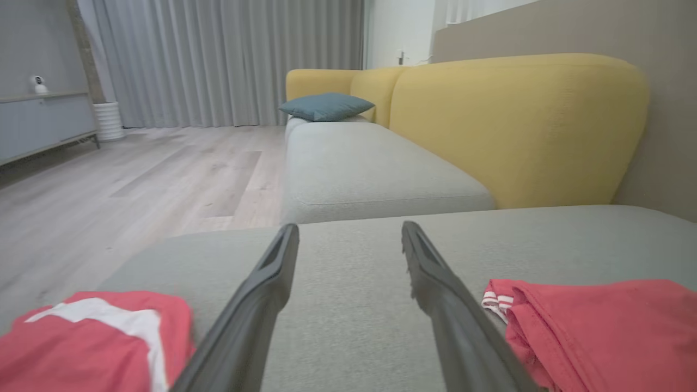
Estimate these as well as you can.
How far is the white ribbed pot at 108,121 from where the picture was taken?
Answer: about 2.511 metres
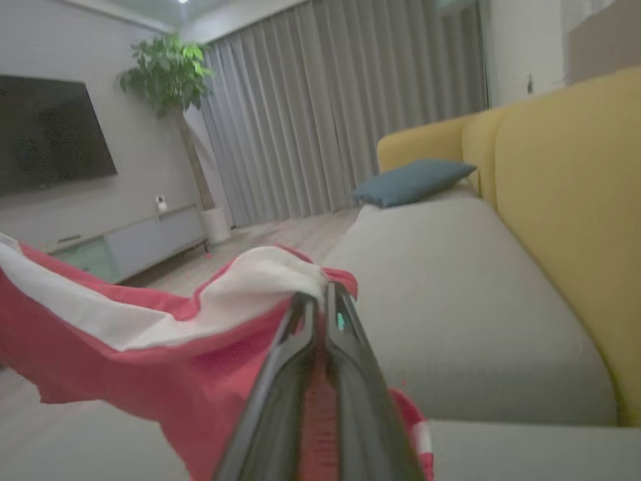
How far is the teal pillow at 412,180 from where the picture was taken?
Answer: about 1.568 metres
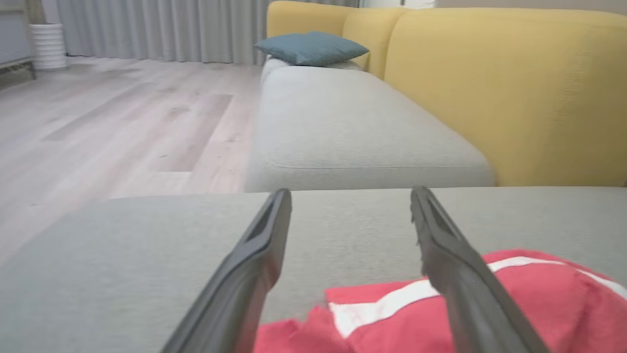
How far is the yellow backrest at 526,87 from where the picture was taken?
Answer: about 0.625 metres
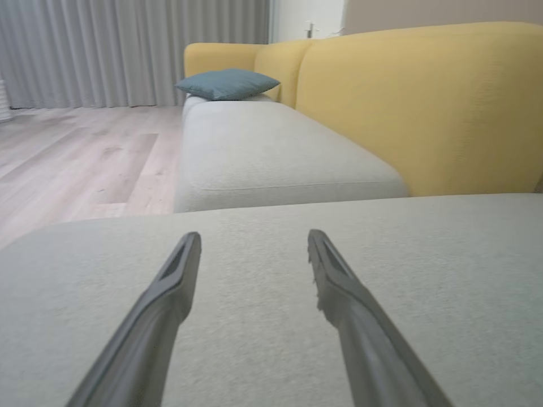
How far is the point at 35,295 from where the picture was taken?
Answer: about 0.250 metres
